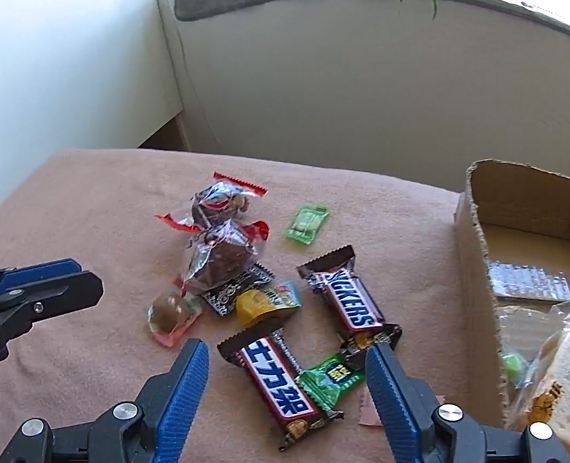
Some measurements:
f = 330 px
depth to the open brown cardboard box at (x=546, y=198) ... 217 mm
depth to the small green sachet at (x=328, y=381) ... 162 mm
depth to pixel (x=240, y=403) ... 174 mm
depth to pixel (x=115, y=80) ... 583 mm
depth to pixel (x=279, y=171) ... 331 mm
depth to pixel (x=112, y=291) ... 242 mm
